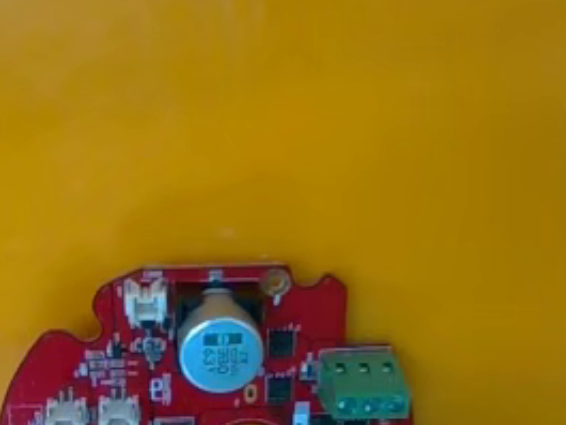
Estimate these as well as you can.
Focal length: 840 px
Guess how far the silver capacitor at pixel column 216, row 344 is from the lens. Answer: 156 mm
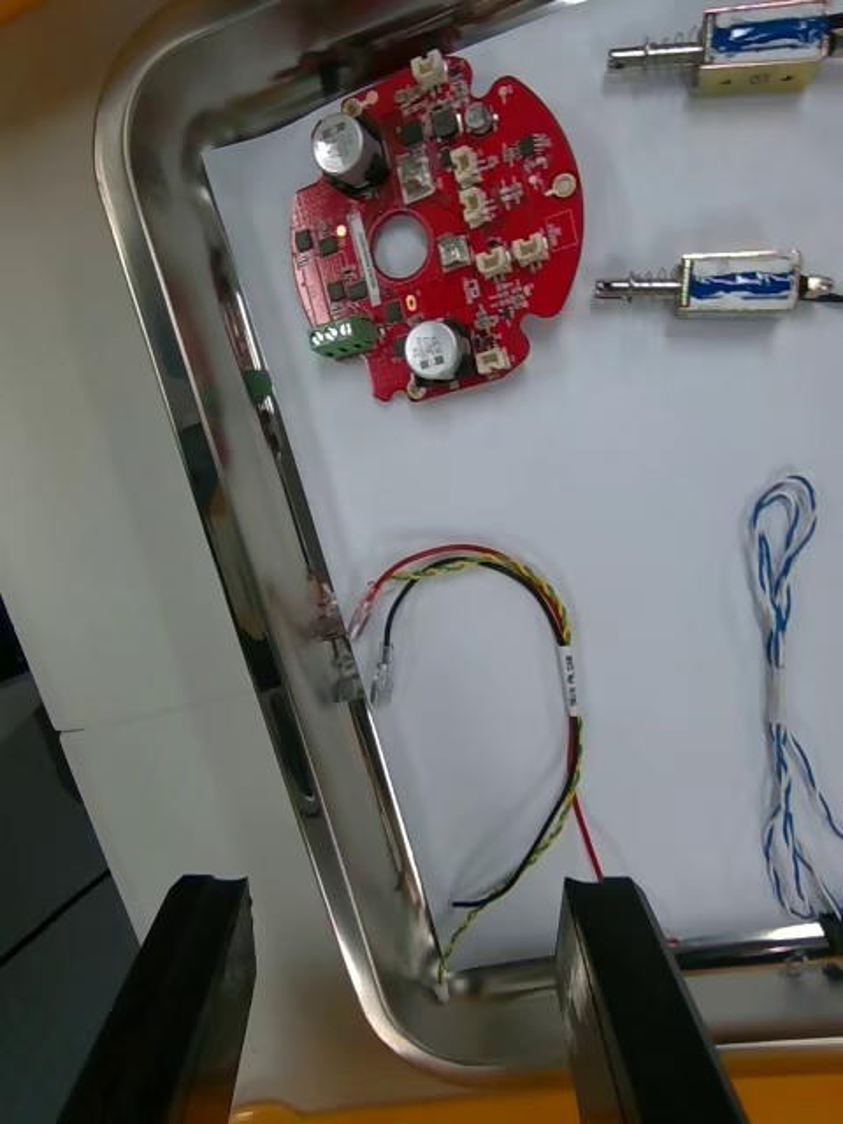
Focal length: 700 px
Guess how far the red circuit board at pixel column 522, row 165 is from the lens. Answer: 188 mm
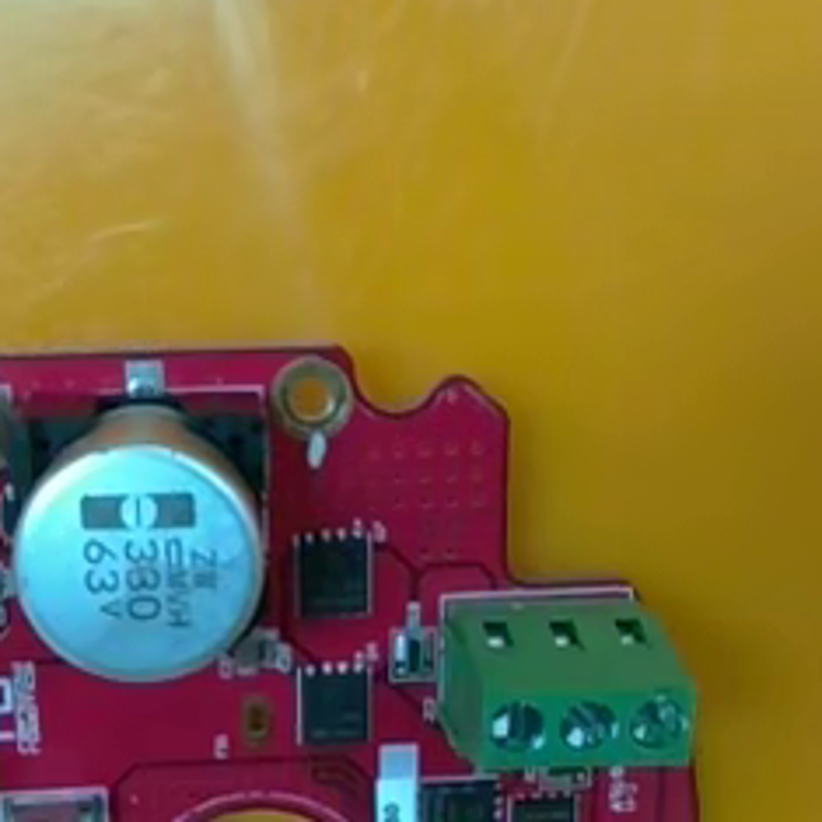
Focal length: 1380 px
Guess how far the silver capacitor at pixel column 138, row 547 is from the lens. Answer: 87 mm
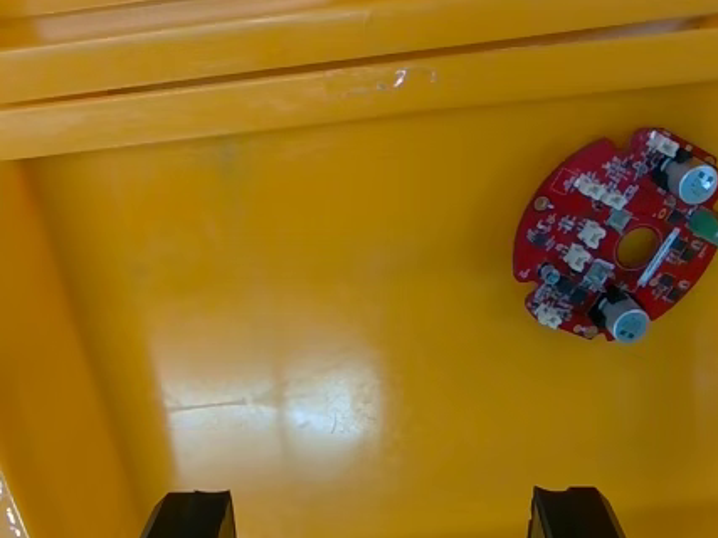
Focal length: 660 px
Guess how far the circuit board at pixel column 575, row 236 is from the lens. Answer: 259 mm
